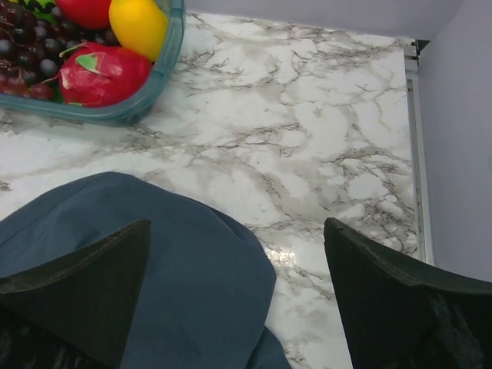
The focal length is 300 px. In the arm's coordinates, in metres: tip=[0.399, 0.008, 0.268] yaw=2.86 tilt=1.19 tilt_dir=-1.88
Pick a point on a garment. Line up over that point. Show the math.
Garment: at (205, 297)
Where the gripper would land: (231, 262)
Error right in the picture: about -0.032 m
Error up in the picture: about -0.041 m
Picture right, in the arm's axes = (cos(yaw), sin(yaw)) = (cos(2.86), sin(2.86)) = (-0.961, 0.278)
Picture up, in the arm's axes = (-sin(yaw), cos(yaw)) = (-0.278, -0.961)
Move = error right * picture right + error up * picture up = -0.032 * (-0.961, 0.278) + (-0.041) * (-0.278, -0.961) = (0.042, 0.031) m
New position = tip + move = (0.399, 0.008) + (0.042, 0.031) = (0.441, 0.039) m
Length of the move = sqrt(0.042^2 + 0.031^2) = 0.052 m
Lined up before the move (within 0.02 m)? 0.052 >= 0.02, so no
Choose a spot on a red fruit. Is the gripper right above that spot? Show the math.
Red fruit: at (89, 14)
Where the gripper would land: (231, 262)
Error right in the picture: about -0.182 m
Error up in the picture: about 0.299 m
Picture right, in the arm's axes = (cos(yaw), sin(yaw)) = (cos(2.86), sin(2.86)) = (-0.961, 0.278)
Picture up, in the arm's axes = (-sin(yaw), cos(yaw)) = (-0.278, -0.961)
Move = error right * picture right + error up * picture up = -0.182 * (-0.961, 0.278) + 0.299 * (-0.278, -0.961) = (0.092, -0.338) m
New position = tip + move = (0.399, 0.008) + (0.092, -0.338) = (0.491, -0.330) m
Length of the move = sqrt(0.092^2 + (-0.338)^2) = 0.350 m
Lined up (within 0.02 m)? 0.350 >= 0.02, so no
